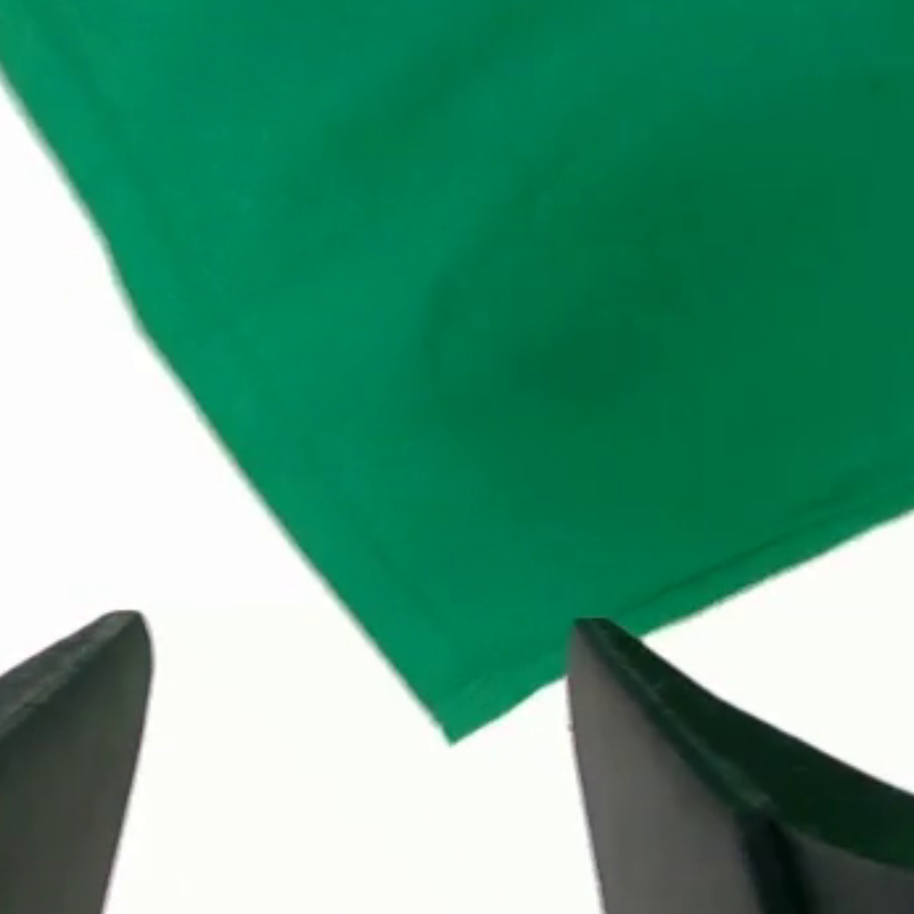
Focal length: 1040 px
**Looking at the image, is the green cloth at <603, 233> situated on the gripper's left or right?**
The green cloth at <603, 233>? right.

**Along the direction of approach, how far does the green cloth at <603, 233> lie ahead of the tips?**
It's 130 mm.

